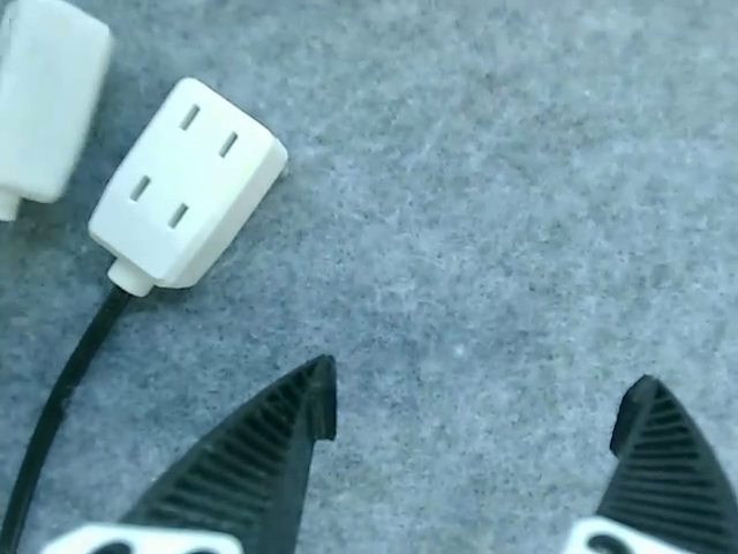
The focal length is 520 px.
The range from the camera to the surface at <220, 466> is 3.5 inches.
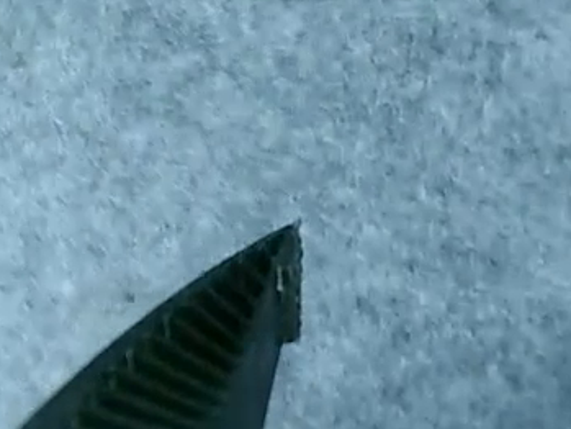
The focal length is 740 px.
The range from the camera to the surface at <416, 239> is 5.3 inches.
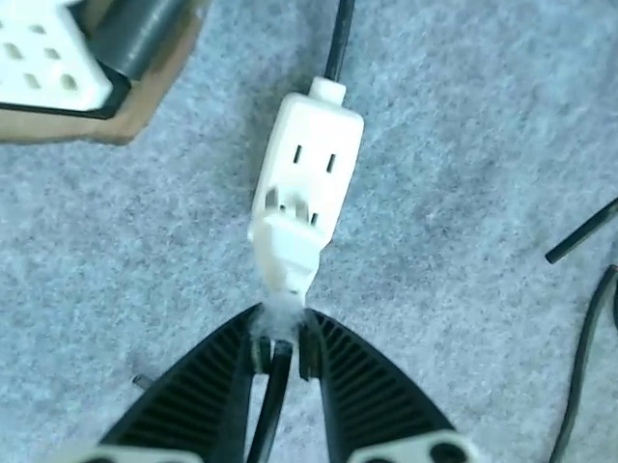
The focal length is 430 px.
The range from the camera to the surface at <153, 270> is 6.6 inches.
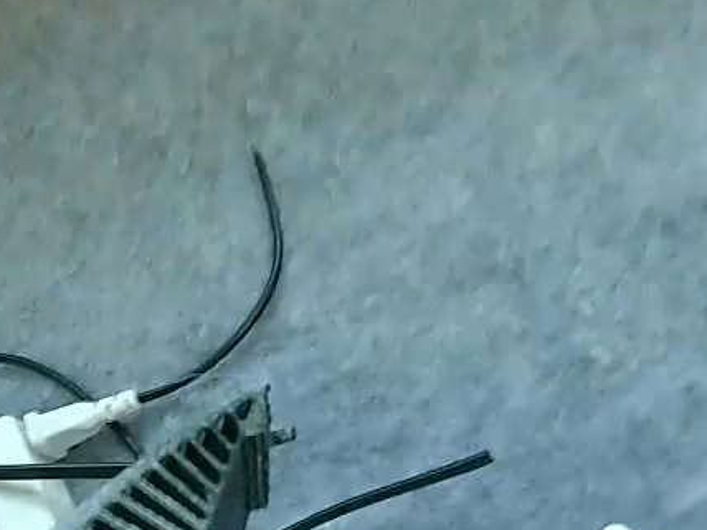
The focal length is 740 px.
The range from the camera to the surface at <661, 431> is 9.1 inches.
